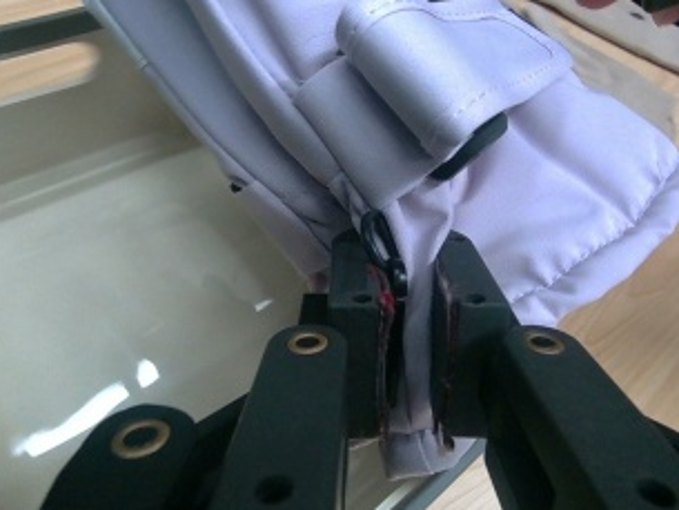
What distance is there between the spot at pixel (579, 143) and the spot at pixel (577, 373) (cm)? approx. 9.3 centimetres
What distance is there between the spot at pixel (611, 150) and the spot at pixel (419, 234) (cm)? approx. 7.9 centimetres
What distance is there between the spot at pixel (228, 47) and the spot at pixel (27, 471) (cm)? approx. 20.3 centimetres
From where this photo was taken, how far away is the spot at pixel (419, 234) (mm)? approx. 95 millimetres
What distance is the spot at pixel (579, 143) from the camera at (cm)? approx. 13.6 centimetres
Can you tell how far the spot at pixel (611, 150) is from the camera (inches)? approx. 5.4 inches
